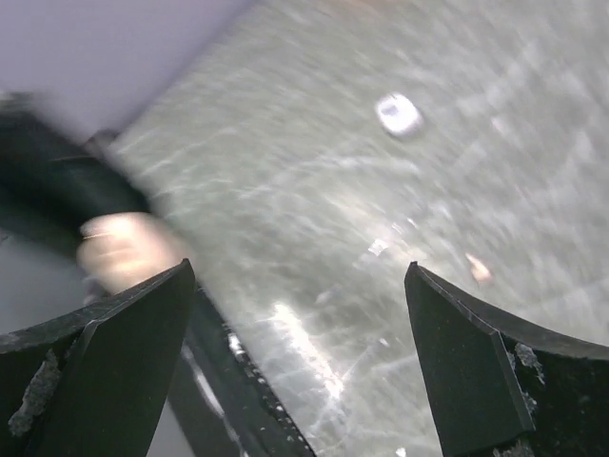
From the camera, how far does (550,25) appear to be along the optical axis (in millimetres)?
464

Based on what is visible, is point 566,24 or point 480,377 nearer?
point 480,377

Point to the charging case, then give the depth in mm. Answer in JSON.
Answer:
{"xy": [399, 114], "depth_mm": 494}

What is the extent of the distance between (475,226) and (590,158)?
13.8 centimetres

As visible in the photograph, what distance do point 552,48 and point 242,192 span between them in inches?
17.25

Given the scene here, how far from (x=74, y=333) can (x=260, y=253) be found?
1.369 feet

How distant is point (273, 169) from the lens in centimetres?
53.4

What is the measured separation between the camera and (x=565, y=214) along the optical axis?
1.267 ft

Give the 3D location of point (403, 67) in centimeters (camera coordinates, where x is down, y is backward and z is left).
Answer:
(-22.1, -51.8, -12.9)

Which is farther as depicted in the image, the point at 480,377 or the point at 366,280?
the point at 366,280

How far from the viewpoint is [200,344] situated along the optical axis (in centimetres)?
47.7

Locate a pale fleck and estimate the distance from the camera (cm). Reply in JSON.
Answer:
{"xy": [479, 269], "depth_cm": 39.5}

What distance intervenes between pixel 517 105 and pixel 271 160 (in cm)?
32.3

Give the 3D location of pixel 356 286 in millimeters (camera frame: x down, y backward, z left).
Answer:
(70, -437, -52)

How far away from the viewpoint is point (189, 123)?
0.63m

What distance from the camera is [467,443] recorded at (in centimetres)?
8.9

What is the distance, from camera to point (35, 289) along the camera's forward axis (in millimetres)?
615

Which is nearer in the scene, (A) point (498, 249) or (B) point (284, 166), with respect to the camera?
(A) point (498, 249)

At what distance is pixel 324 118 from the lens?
534 millimetres
